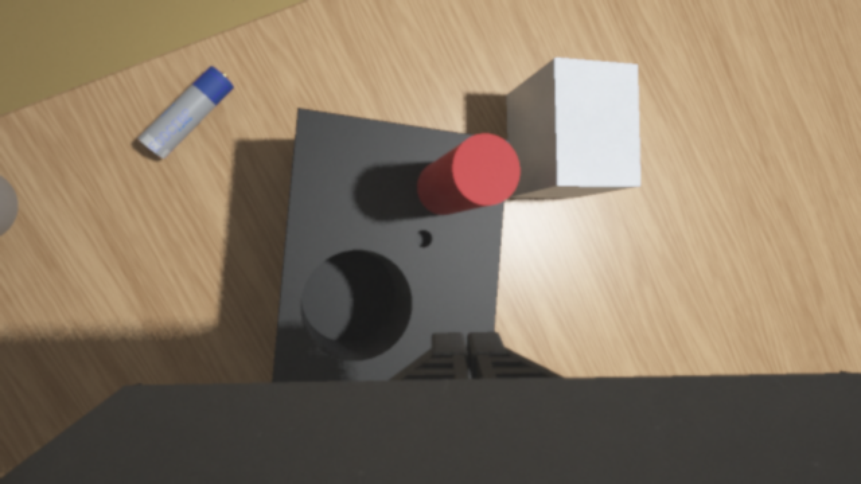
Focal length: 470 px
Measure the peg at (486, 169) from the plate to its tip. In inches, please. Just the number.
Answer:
2.1
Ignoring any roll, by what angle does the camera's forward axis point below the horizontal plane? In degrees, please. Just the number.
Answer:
75
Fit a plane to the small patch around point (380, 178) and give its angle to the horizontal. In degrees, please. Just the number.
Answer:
0
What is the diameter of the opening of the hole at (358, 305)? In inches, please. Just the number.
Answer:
1.9
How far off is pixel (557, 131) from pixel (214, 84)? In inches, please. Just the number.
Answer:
6.6
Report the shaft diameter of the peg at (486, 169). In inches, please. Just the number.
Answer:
1.0
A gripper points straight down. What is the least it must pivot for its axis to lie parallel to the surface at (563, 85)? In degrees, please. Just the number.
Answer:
89
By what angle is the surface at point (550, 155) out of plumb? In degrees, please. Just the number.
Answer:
2
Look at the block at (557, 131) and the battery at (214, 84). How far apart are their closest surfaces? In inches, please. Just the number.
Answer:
5.9
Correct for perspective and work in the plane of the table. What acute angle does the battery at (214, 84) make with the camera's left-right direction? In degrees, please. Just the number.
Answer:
50
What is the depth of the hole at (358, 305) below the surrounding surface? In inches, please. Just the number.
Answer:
1.7
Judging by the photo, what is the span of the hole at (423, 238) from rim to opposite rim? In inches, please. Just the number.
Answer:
0.3
